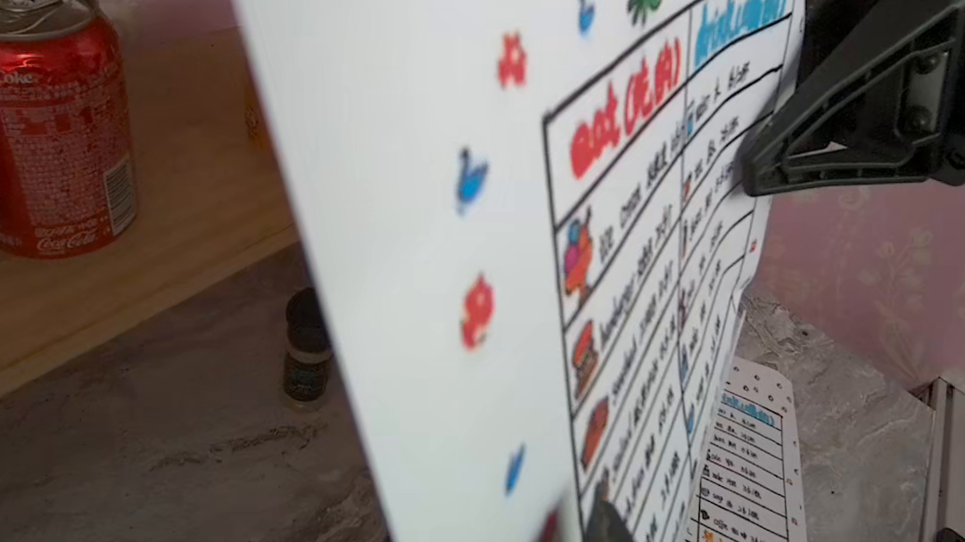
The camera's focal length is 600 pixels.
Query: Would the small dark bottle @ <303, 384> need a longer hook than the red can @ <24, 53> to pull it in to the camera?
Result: yes
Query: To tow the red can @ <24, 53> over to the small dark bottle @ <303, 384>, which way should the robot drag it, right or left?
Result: right
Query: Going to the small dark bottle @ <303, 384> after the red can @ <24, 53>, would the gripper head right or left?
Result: right
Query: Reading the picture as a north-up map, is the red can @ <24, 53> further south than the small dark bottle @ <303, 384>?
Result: no
